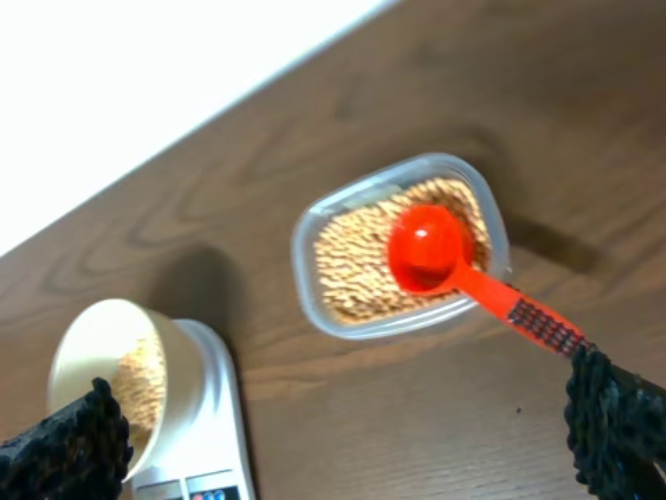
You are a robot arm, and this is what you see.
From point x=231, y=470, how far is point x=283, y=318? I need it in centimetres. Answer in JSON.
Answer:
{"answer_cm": 15.0}
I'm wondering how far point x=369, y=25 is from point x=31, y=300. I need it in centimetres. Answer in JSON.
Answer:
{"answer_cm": 63.8}
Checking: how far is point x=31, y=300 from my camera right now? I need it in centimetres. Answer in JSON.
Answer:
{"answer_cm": 69.3}
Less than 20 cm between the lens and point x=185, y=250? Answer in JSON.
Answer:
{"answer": false}
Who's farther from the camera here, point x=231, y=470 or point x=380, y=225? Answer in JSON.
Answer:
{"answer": "point x=231, y=470"}
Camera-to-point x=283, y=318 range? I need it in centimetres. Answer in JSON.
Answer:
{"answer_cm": 45.2}
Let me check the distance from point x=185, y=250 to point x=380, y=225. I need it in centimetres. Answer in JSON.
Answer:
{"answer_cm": 28.1}
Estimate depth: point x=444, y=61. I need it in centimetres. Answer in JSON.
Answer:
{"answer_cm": 41.8}
